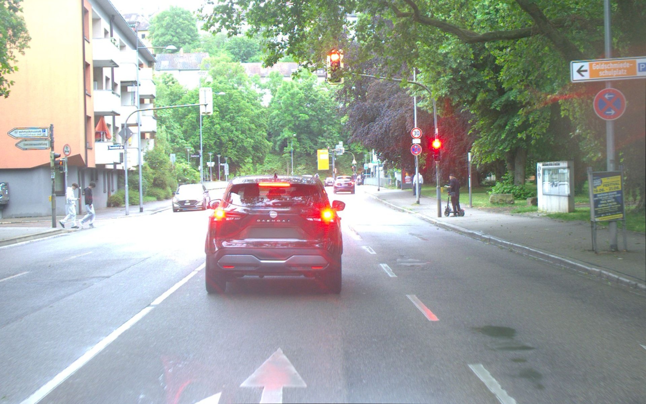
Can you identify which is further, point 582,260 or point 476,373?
point 582,260

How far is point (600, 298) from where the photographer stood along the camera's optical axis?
1528 centimetres

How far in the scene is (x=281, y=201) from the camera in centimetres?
1465

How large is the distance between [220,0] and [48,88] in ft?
86.4

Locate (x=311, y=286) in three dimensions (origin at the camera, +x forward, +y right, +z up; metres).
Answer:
(14.54, -0.12, -1.11)

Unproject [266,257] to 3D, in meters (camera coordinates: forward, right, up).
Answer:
(14.51, -0.68, -0.75)

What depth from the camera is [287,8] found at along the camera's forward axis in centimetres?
3352

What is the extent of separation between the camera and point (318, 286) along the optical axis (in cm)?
1451

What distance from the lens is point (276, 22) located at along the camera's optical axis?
3402 centimetres

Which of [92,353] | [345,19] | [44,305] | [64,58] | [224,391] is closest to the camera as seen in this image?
[224,391]

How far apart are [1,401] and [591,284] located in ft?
37.3

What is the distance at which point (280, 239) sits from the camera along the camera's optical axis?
14561 mm

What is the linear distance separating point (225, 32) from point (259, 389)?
2478 cm

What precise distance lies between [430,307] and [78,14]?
45302 mm

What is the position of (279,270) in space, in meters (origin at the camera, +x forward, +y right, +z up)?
(14.52, -0.52, -0.91)

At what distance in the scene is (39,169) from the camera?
56.5 meters

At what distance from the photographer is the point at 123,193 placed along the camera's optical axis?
70.2 meters

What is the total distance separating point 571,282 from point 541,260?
5.02m

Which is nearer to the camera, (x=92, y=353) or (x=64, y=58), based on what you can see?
(x=92, y=353)

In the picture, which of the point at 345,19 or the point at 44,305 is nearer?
the point at 44,305

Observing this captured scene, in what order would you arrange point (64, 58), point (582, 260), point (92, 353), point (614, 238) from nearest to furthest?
point (92, 353), point (582, 260), point (614, 238), point (64, 58)

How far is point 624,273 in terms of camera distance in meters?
17.9

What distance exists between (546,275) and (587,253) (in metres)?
3.36
